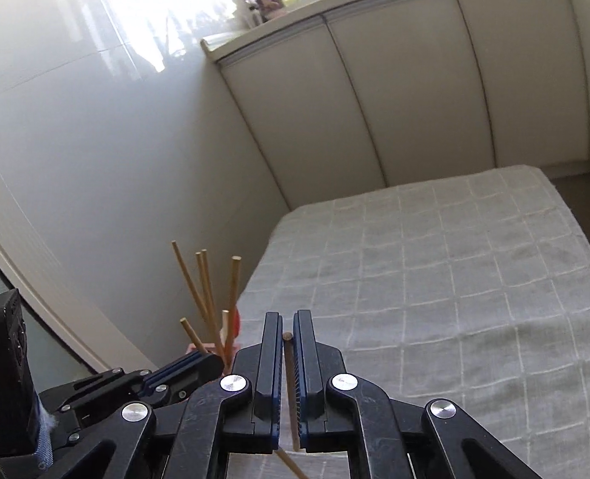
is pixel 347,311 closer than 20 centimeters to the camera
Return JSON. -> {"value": false}
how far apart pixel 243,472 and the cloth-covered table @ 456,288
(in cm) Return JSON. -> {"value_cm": 34.3}
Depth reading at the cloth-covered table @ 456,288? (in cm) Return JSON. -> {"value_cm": 34.8}
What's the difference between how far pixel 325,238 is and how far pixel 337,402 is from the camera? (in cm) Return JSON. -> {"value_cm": 47.9}
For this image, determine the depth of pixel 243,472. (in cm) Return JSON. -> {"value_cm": 25.7}
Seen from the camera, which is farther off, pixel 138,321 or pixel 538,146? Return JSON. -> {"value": "pixel 538,146"}
